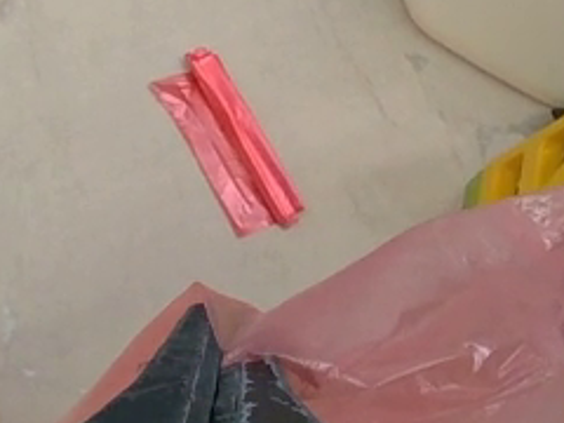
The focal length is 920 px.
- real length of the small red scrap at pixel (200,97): 11.1 cm
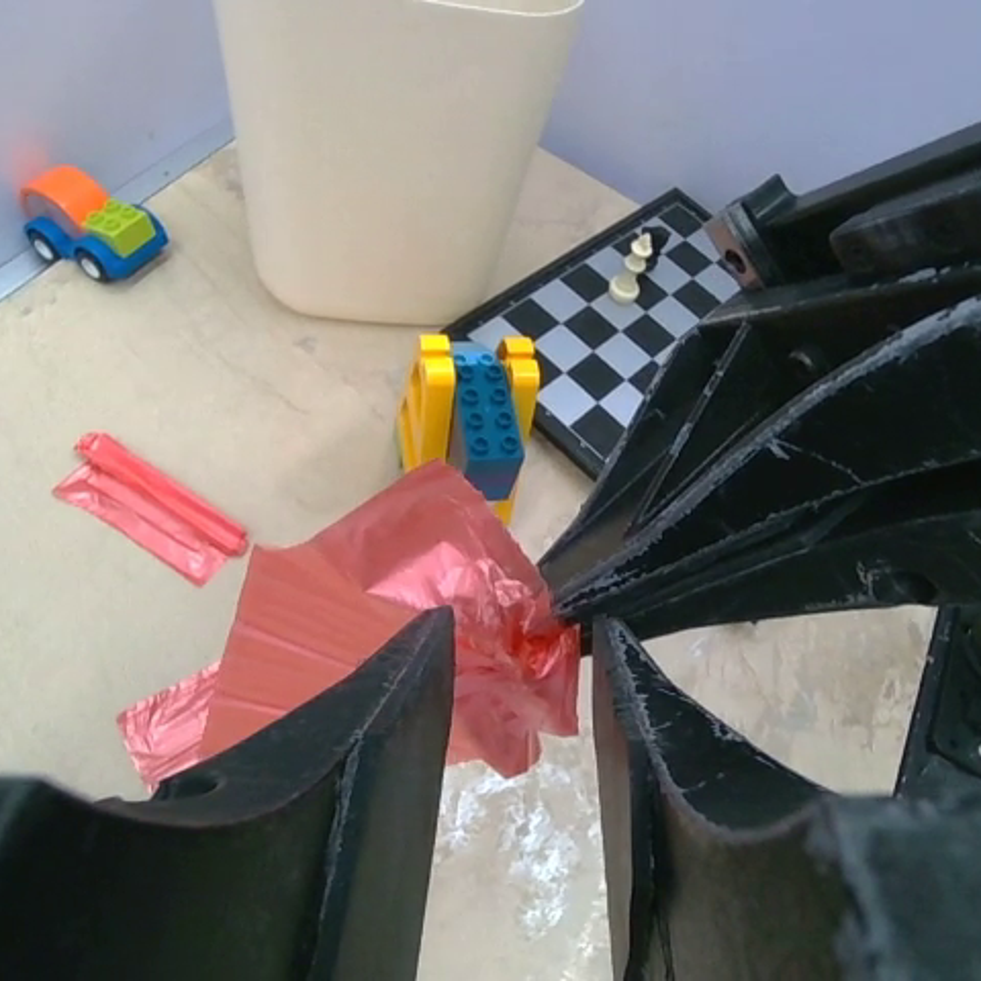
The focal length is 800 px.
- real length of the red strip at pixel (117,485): 11.0 cm
